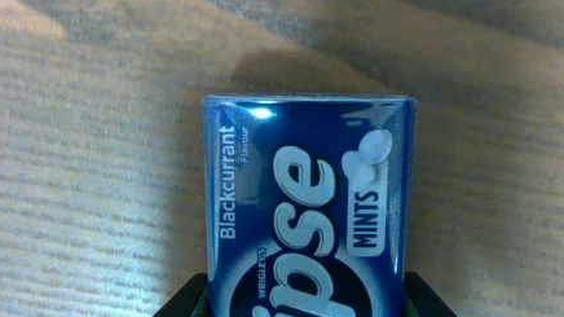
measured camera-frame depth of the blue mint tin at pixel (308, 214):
0.074 metres
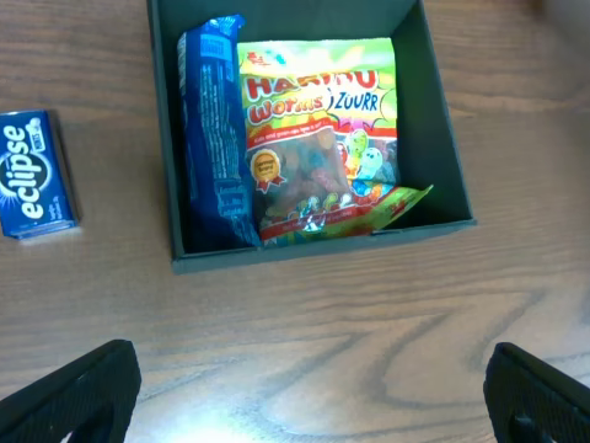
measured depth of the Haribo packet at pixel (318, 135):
0.315 metres
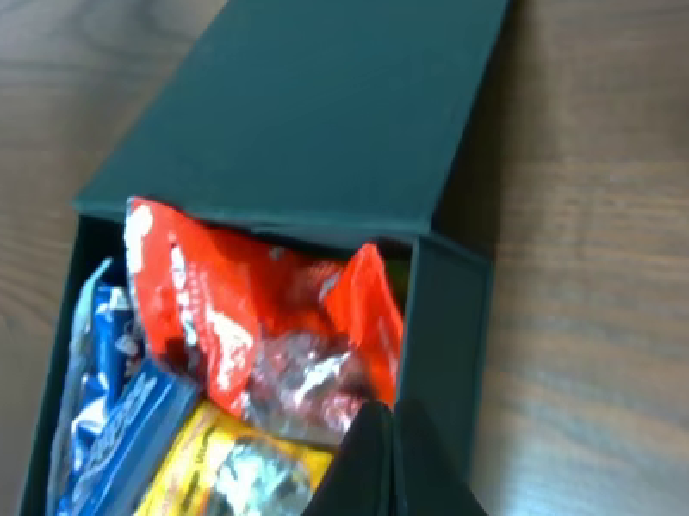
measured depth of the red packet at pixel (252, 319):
0.240 metres
